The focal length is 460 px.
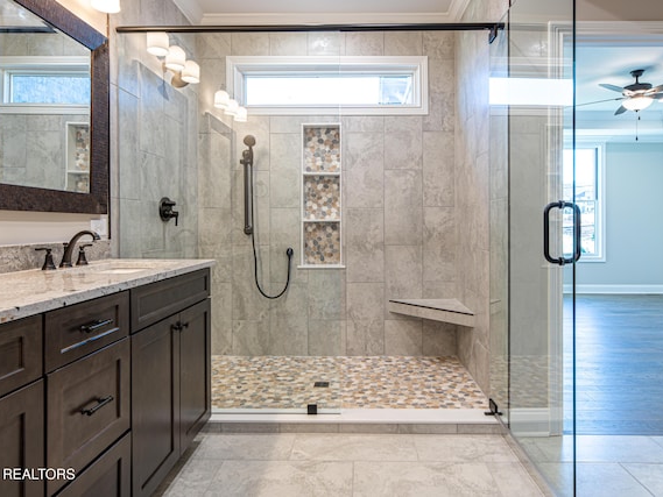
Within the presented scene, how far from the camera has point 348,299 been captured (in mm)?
4001

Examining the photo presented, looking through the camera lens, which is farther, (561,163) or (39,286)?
(561,163)

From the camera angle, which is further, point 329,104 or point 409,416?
point 329,104

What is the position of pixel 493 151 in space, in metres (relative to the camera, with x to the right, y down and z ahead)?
(0.95, -0.57, 2.69)

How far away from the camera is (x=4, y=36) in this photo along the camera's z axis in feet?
5.82

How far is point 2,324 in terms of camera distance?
100cm

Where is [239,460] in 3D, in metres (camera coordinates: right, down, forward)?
(-0.44, 1.02, 2.24)

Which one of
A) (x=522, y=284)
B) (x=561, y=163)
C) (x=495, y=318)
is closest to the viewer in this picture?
(x=561, y=163)

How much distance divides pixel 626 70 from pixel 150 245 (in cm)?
535

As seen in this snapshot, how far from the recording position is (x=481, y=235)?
10.1 ft

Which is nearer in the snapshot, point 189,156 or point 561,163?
point 561,163

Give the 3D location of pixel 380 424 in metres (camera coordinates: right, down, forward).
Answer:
(0.27, 0.96, 2.50)

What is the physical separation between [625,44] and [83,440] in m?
3.12

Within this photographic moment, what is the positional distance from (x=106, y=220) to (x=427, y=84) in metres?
2.80

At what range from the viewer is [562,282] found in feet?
6.10

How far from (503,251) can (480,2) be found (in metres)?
1.84

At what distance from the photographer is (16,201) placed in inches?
72.1

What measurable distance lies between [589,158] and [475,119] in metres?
5.67

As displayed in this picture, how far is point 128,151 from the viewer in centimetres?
269

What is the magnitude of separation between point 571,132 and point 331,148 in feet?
5.53

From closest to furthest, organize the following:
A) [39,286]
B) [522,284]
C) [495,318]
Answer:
[39,286] < [522,284] < [495,318]

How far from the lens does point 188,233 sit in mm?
2939

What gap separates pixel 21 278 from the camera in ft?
5.33
